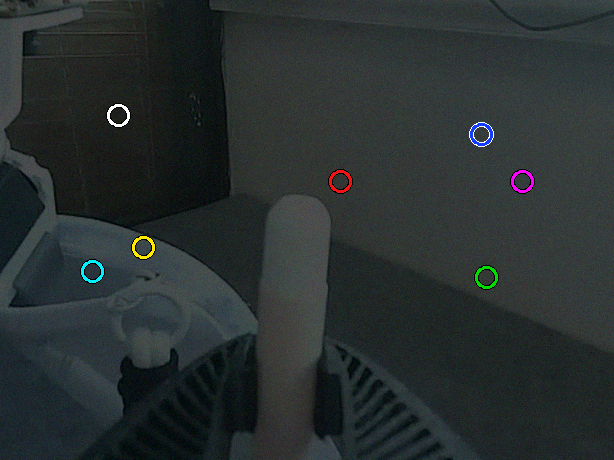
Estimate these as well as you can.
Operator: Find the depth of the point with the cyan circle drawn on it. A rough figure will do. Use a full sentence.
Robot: Looking through the camera, the point with the cyan circle drawn on it is about 224 mm away.
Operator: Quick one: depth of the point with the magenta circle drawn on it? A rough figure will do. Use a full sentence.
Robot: The point with the magenta circle drawn on it has a depth from the camera of 513 mm.
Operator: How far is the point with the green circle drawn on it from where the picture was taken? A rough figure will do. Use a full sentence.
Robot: Seen from the camera, the point with the green circle drawn on it lies at a depth of 569 mm.
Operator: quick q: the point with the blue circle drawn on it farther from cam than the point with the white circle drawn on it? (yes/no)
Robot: No.
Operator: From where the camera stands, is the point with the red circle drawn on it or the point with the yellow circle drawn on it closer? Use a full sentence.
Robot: Of the point with the red circle drawn on it and the point with the yellow circle drawn on it, the camera is closer to the point with the yellow circle drawn on it.
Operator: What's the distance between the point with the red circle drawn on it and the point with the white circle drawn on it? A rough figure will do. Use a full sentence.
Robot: A string stretched from the point with the red circle drawn on it to the point with the white circle drawn on it would measure 287 mm.
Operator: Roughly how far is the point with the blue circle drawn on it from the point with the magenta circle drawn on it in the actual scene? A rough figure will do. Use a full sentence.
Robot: The 3D distance between the point with the blue circle drawn on it and the point with the magenta circle drawn on it comes to 55 mm.
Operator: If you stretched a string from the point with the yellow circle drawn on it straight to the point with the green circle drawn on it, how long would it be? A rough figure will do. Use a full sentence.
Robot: Taking depth into account, the point with the yellow circle drawn on it and the point with the green circle drawn on it are 425 mm apart.
